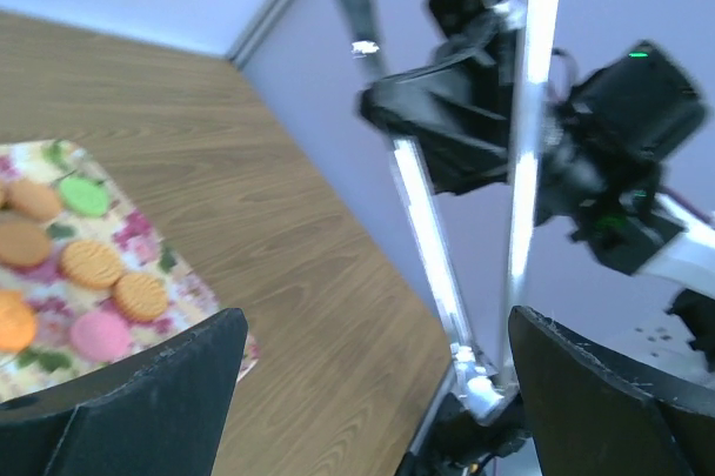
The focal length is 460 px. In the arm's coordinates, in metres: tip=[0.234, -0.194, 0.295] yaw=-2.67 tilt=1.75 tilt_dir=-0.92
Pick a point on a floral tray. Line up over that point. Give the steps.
Floral tray: pixel (48, 363)
Where the gripper would land: below the picture
Gap right in the picture ≈ -0.073 m
Gap up in the picture ≈ 0.119 m
Picture right, in the arm's axes = (cos(yaw), sin(yaw)) = (cos(-2.67), sin(-2.67)) = (-0.891, -0.454)
Picture up, in the arm's axes = (-sin(yaw), cos(yaw)) = (0.454, -0.891)
Move = gap right × picture right + gap up × picture up = -0.073 × (-0.891, -0.454) + 0.119 × (0.454, -0.891) = (0.119, -0.073) m
Target = tip + move = (0.234, -0.194) + (0.119, -0.073) = (0.353, -0.267) m
Distance to move = √(0.119² + (-0.073)²) = 0.140 m
Lined up before the move (within 0.02 m)? 0.140 ≥ 0.02, so no
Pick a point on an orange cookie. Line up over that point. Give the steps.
Orange cookie: pixel (89, 261)
Where the gripper would land: below the picture
Gap right in the picture ≈ -0.097 m
Gap up in the picture ≈ 0.213 m
Picture right, in the arm's axes = (cos(yaw), sin(yaw)) = (cos(-2.67), sin(-2.67)) = (-0.891, -0.454)
Picture up, in the arm's axes = (-sin(yaw), cos(yaw)) = (0.454, -0.891)
Move = gap right × picture right + gap up × picture up = -0.097 × (-0.891, -0.454) + 0.213 × (0.454, -0.891) = (0.183, -0.146) m
Target = tip + move = (0.234, -0.194) + (0.183, -0.146) = (0.417, -0.340) m
Distance to move = √(0.183² + (-0.146)²) = 0.234 m
Lined up before the move (within 0.02 m)? 0.234 ≥ 0.02, so no
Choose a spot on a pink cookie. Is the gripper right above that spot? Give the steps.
Pink cookie: pixel (100, 334)
Where the gripper would land: below the picture
Gap right in the picture ≈ -0.055 m
Gap up in the picture ≈ 0.156 m
Picture right, in the arm's axes = (cos(yaw), sin(yaw)) = (cos(-2.67), sin(-2.67)) = (-0.891, -0.454)
Picture up, in the arm's axes = (-sin(yaw), cos(yaw)) = (0.454, -0.891)
Move = gap right × picture right + gap up × picture up = -0.055 × (-0.891, -0.454) + 0.156 × (0.454, -0.891) = (0.120, -0.114) m
Target = tip + move = (0.234, -0.194) + (0.120, -0.114) = (0.354, -0.308) m
Distance to move = √(0.120² + (-0.114)²) = 0.166 m
Lined up (within 0.02 m)? 0.166 ≥ 0.02, so no
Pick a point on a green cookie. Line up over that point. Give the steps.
Green cookie: pixel (85, 196)
Where the gripper would land: below the picture
Gap right in the picture ≈ -0.137 m
Gap up in the picture ≈ 0.286 m
Picture right, in the arm's axes = (cos(yaw), sin(yaw)) = (cos(-2.67), sin(-2.67)) = (-0.891, -0.454)
Picture up, in the arm's axes = (-sin(yaw), cos(yaw)) = (0.454, -0.891)
Move = gap right × picture right + gap up × picture up = -0.137 × (-0.891, -0.454) + 0.286 × (0.454, -0.891) = (0.252, -0.193) m
Target = tip + move = (0.234, -0.194) + (0.252, -0.193) = (0.486, -0.387) m
Distance to move = √(0.252² + (-0.193)²) = 0.317 m
Lined up before the move (within 0.02 m)? 0.317 ≥ 0.02, so no
